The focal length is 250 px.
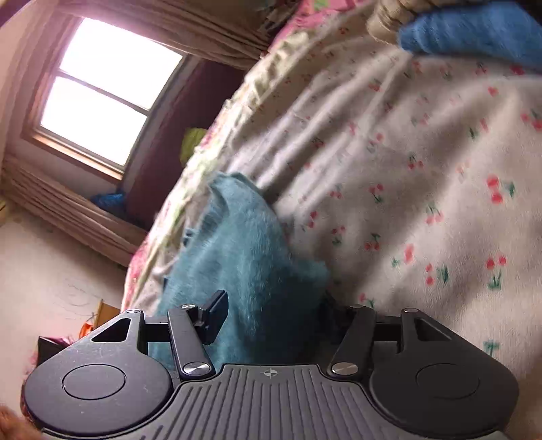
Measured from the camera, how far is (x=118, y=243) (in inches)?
81.38

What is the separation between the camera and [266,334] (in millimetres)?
118

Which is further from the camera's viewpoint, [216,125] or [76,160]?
[76,160]

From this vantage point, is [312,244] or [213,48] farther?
[213,48]

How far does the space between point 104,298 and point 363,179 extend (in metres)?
2.432

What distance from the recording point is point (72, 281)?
5.725ft

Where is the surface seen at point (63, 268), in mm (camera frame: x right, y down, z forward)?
(-1939, 317, 1749)

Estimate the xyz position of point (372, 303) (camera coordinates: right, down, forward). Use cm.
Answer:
(5.2, 3.6, 12.1)

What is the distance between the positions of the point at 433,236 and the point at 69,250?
9.069 feet

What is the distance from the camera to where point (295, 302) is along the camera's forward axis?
12.0cm

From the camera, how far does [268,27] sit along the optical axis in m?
1.201

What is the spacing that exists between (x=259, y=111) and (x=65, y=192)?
7.939 ft

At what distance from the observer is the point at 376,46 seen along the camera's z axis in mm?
205

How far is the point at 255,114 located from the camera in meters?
0.396

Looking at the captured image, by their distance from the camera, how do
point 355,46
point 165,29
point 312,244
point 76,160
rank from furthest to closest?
1. point 76,160
2. point 165,29
3. point 355,46
4. point 312,244

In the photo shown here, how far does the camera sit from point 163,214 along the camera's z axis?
41.88 inches

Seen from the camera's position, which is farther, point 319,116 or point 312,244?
point 319,116

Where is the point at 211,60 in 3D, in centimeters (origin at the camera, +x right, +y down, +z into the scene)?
(-46.8, -133.7, 157.4)

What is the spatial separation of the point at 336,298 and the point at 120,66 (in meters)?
2.559

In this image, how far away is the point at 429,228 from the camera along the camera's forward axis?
108 mm

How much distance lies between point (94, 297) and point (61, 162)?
4.451ft

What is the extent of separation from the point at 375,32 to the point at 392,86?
0.082 metres

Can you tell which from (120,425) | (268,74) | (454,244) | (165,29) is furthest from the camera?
(165,29)
